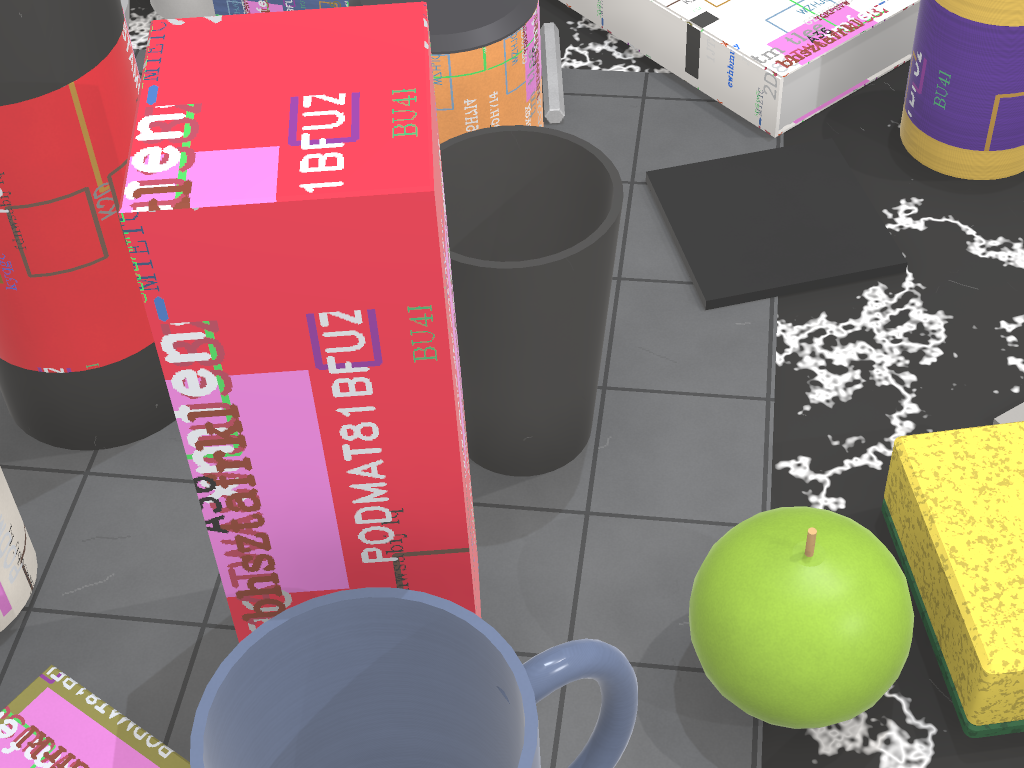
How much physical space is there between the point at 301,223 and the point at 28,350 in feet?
0.785

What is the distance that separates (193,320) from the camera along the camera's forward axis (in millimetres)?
358

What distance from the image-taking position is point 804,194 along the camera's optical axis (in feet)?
2.152

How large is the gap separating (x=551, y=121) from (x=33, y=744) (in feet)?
1.170

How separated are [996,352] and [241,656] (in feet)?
1.081

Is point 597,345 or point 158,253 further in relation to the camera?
point 597,345

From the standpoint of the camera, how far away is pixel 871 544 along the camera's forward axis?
0.468 metres

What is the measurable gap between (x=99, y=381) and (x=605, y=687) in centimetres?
23.0

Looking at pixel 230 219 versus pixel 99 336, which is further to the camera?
pixel 99 336

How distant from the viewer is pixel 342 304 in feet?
1.172

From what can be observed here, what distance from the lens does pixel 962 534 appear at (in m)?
0.493

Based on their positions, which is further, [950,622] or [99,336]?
[99,336]

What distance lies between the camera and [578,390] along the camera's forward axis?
53.9 centimetres

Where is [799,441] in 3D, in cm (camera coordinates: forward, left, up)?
(57.1, -10.1, -2.0)

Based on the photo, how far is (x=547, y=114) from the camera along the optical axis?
70.0cm

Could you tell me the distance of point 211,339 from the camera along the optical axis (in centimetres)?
36.2

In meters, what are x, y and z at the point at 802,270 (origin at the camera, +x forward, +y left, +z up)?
(0.624, -0.112, 0.044)
